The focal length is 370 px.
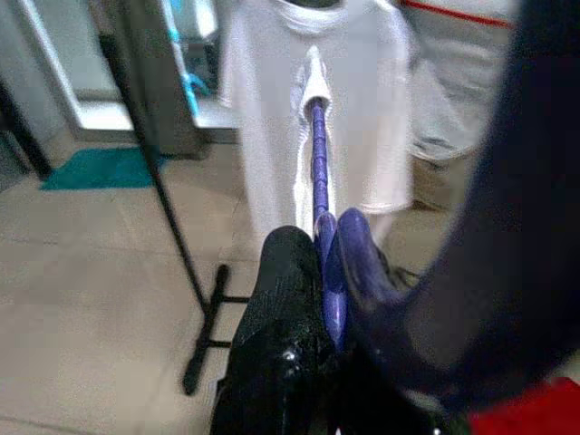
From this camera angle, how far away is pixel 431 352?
0.210 feet

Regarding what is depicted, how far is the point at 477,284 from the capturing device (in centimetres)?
5.9

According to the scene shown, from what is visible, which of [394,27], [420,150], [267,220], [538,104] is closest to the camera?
[538,104]

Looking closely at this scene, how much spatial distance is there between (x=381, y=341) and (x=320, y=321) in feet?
0.044

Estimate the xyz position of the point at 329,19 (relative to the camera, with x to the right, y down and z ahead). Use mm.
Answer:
(51, -239, 447)

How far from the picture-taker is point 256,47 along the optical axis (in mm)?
574

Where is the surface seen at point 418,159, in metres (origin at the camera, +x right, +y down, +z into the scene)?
(0.202, -0.084, 0.563)

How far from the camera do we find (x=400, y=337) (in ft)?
0.229

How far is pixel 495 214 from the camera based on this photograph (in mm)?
58

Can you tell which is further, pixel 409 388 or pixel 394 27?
pixel 394 27

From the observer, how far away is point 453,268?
0.209 feet

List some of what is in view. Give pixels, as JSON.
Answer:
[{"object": "purple hanger", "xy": [319, 172]}]

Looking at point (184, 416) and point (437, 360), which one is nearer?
point (437, 360)

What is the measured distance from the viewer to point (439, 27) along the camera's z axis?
0.533m

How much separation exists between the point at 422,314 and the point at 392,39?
40.7 centimetres

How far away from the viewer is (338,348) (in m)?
0.075
